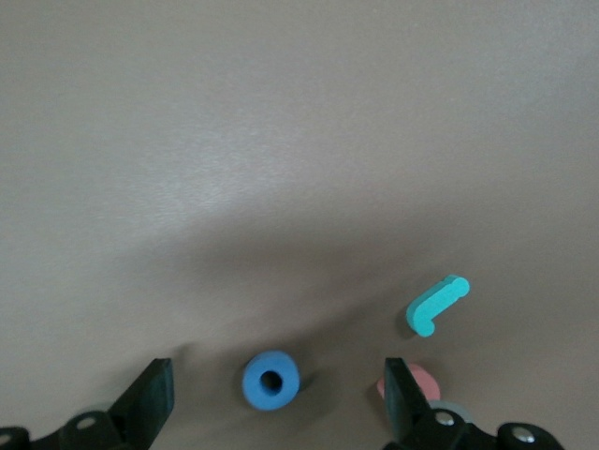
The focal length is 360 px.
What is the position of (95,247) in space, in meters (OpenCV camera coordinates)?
(-0.090, 0.008, 0.157)

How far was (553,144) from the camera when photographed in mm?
175

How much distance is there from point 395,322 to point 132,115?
15.1 centimetres

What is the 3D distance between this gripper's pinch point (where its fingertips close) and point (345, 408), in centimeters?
3.9

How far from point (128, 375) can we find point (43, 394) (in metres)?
0.036

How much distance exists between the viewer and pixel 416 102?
168 mm

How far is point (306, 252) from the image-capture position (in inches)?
6.52

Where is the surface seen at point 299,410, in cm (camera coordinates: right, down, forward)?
(-0.2, 8.4, 16.8)

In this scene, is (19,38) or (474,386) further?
(474,386)

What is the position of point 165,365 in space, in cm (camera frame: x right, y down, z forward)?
(-5.5, 5.4, 14.3)

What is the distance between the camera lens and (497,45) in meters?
0.171

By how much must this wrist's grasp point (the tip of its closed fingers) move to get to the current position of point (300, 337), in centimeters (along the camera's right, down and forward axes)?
(1.0, -1.2, 0.3)

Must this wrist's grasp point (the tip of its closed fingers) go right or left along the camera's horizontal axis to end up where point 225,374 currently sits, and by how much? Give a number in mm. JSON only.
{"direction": "left", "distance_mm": 25}

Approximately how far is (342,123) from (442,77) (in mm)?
53

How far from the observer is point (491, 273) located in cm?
17.5

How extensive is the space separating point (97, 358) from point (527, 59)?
242mm

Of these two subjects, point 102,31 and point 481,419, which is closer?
point 102,31

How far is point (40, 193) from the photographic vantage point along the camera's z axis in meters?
0.154

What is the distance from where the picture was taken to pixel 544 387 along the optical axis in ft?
0.591

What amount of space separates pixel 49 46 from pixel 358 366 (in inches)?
7.69

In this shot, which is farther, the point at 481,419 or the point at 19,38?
the point at 481,419

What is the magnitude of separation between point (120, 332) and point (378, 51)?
0.172 meters

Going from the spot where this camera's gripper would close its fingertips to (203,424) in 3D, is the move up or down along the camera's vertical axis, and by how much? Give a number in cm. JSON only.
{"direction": "down", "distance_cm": 2.7}

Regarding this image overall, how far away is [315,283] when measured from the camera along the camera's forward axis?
16.7 cm

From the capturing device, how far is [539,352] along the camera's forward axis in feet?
0.588
